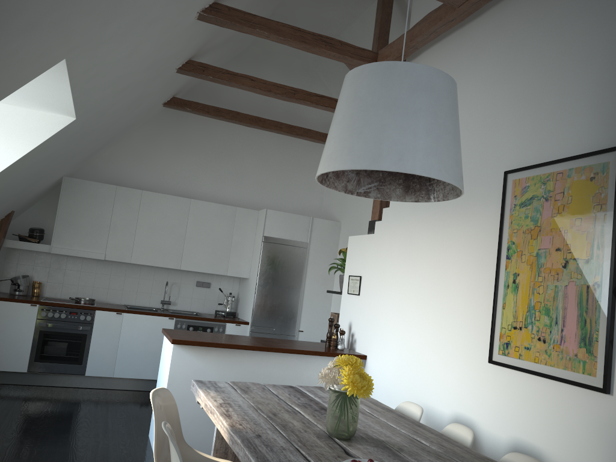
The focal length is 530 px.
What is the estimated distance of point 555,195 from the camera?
292 centimetres

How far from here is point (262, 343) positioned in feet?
15.0

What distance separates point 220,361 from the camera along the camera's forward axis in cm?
425

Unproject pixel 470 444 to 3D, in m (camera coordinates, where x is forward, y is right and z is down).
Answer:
(2.73, 0.83, 1.10)

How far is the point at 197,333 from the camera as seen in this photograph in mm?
4668

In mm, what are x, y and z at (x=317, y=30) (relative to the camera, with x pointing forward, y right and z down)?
(6961, 122, -2618)

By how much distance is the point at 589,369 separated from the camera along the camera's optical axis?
2.56m

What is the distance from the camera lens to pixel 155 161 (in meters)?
7.10

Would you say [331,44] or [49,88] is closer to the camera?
[49,88]

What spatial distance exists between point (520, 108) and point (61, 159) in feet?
14.2

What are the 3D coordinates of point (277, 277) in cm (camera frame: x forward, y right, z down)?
(681, -39, 59)

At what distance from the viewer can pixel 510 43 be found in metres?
3.52

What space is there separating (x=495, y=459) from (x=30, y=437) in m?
3.46

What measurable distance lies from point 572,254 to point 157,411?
2.29 metres

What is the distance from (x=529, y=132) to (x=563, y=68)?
40 centimetres

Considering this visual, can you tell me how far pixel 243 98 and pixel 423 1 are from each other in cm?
346

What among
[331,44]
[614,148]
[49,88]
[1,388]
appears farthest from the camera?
[1,388]

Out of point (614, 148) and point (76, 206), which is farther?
point (76, 206)

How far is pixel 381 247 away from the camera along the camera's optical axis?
4.73 metres

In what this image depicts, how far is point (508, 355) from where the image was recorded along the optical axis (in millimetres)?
3069

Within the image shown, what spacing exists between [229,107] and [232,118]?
20.3 inches

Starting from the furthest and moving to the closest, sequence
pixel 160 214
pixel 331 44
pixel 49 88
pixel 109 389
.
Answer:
pixel 160 214 → pixel 109 389 → pixel 331 44 → pixel 49 88

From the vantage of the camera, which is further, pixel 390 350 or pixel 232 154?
pixel 232 154
